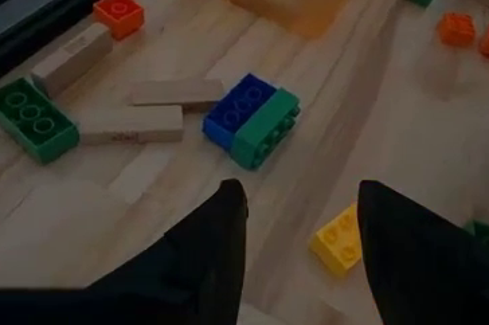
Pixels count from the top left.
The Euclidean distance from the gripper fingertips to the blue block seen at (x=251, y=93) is 251 mm.
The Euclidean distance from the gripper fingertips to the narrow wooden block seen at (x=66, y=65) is 294 mm.
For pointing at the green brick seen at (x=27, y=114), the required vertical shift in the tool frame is down.
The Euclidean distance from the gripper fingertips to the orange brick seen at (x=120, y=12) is 334 mm.
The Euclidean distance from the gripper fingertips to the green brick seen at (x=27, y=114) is 278 mm.
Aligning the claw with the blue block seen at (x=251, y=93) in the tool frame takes 24 mm left and 37 mm down.
